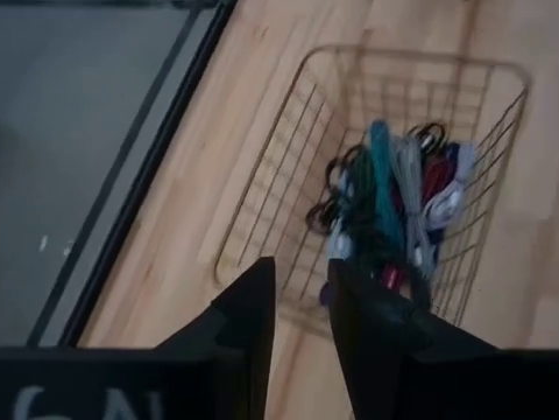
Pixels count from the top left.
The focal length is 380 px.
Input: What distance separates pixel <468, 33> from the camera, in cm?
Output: It's about 50.5 cm away.
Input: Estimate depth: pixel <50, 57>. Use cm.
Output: 235.1 cm, roughly.
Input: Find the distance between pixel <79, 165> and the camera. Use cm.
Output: Somewhere near 192.3 cm.
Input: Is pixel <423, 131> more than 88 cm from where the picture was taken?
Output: no
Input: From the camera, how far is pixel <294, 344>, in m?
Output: It's about 0.442 m away.
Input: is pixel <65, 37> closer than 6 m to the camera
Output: yes
